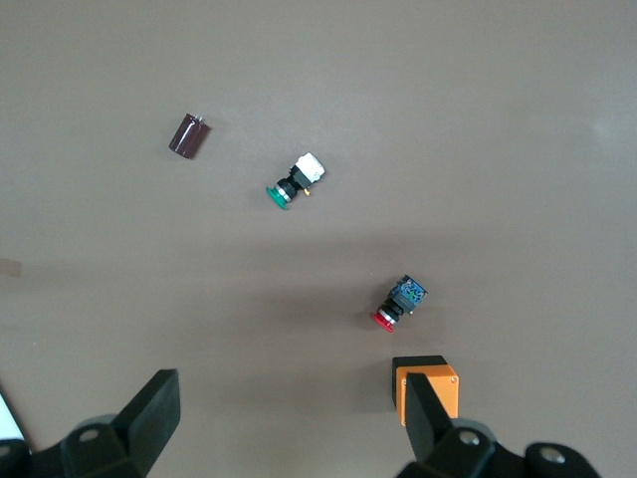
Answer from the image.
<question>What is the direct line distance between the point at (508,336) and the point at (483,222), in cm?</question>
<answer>around 17.6 cm</answer>
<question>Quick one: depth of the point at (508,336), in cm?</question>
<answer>around 56.7 cm</answer>
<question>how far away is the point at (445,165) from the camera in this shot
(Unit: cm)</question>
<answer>around 52.7 cm</answer>
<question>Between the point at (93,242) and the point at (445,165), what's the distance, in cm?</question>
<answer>around 50.0 cm</answer>
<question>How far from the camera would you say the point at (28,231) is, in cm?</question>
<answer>around 53.1 cm</answer>
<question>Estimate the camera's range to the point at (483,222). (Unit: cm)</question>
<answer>around 54.0 cm</answer>
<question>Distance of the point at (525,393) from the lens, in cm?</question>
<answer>around 58.1 cm</answer>
